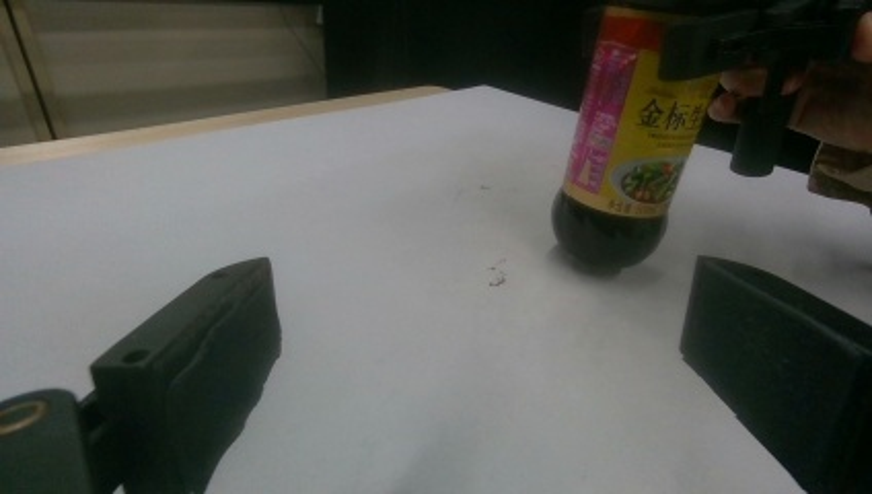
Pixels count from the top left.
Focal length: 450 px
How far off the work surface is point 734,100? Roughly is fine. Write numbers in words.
Four inches.

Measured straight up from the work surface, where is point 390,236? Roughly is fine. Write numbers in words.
Zero inches.

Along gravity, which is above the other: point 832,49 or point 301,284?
Point 832,49.

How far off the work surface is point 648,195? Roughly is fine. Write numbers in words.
Two inches.

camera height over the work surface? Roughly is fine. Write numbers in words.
Six inches.

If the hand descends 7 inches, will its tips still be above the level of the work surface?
No.

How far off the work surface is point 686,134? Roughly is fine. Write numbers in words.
Four inches.

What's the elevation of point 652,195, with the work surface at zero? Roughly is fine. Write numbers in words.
Two inches.

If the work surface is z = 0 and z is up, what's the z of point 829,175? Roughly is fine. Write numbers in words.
Two inches.

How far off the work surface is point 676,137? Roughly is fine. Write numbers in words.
Four inches.

